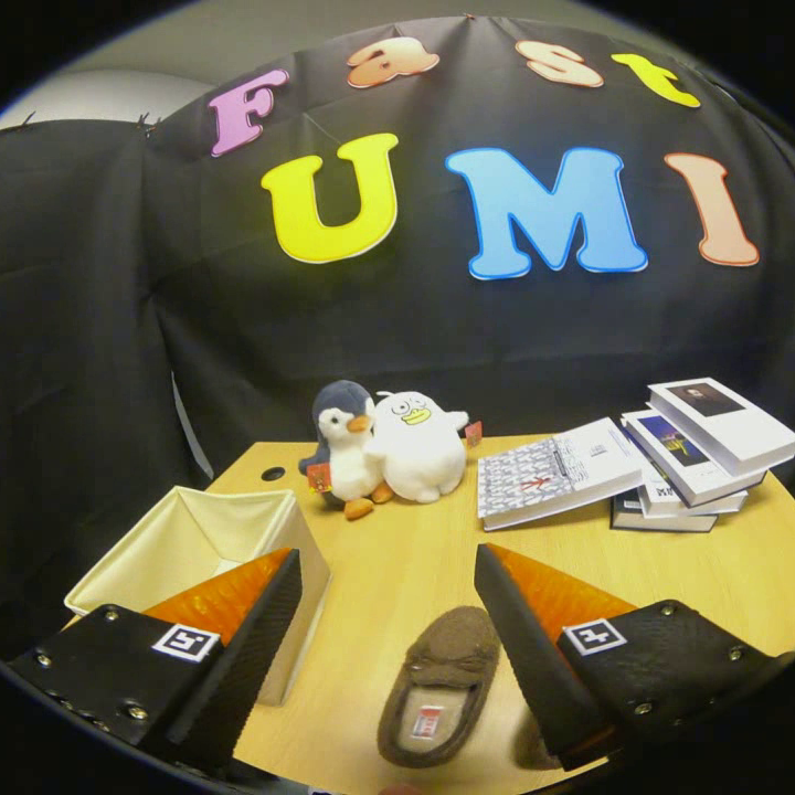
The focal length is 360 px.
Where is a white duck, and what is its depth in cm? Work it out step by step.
Position in the image: (420, 444)
Endpoints: (371, 436), (466, 459)
Size in the image = √((466 - 371)² + (459 - 436)²) = 98 px
True size ≈ 16.2 cm
Depth = focal length × true size / size in the image = 360 × 16.2 / 98 = 59.5 cm
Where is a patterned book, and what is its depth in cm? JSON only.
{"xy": [554, 475], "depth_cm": 48.8}
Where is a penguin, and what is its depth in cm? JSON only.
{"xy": [345, 447], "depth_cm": 56.3}
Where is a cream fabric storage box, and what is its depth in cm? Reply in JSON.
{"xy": [199, 541], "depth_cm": 41.6}
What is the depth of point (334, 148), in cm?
55.5
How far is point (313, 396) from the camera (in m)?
0.845
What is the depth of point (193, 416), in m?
1.003
